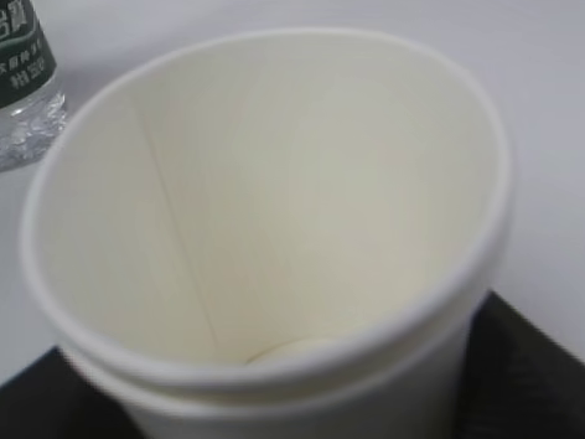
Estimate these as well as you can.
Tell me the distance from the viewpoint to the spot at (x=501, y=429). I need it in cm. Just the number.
9.1
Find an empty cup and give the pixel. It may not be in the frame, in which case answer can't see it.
(x=278, y=222)
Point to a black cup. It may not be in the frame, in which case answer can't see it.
can't see it
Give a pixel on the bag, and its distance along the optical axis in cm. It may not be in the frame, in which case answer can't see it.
can't see it
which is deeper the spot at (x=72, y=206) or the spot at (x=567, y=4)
spot at (x=567, y=4)
